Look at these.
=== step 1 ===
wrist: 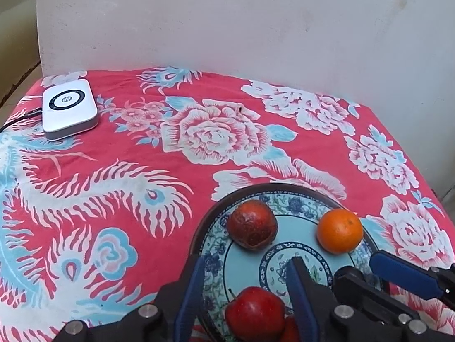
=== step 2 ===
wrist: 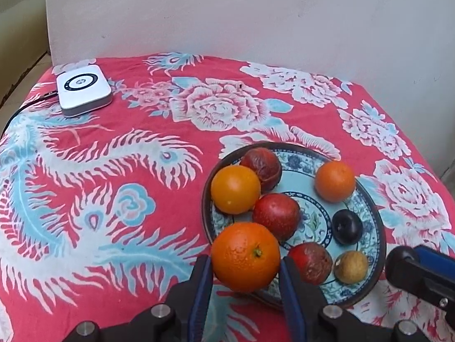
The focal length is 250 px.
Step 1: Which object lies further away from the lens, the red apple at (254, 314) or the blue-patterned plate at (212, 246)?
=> the blue-patterned plate
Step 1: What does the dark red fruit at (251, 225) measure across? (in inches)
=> around 1.2 inches
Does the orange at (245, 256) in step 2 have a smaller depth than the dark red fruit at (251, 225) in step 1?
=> yes
